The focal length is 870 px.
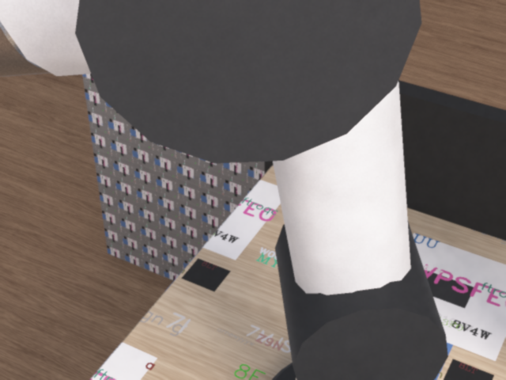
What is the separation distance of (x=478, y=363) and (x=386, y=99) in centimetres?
36.2

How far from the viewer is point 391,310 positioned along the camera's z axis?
1.599ft

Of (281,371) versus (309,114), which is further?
(281,371)

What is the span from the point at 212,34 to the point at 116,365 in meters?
0.52

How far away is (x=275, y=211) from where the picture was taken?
85.4 cm

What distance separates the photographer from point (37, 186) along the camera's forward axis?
2122 mm

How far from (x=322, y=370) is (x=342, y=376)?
0.01 meters

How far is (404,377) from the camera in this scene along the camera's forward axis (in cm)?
52.7

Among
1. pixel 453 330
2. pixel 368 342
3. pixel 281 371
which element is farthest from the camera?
pixel 453 330

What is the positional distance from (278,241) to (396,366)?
4.57 inches

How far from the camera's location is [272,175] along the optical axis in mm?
897

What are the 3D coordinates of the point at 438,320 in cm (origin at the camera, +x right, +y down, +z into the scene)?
(10.8, 7.6, 50.9)

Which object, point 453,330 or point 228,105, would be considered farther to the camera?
point 453,330

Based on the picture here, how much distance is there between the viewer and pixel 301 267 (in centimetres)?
50.4

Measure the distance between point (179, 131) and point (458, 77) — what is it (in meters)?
2.36

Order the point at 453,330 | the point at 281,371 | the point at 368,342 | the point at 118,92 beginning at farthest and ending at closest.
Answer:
the point at 453,330, the point at 281,371, the point at 368,342, the point at 118,92

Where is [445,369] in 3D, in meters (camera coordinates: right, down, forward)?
(0.156, 0.145, 0.706)

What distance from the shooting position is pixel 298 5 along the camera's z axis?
23.0 centimetres

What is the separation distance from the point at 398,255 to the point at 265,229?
346 mm

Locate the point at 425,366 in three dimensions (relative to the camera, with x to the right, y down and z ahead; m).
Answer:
(0.104, 0.106, 0.522)

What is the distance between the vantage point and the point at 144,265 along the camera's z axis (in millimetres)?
1895

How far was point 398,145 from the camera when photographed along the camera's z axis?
45.4 cm
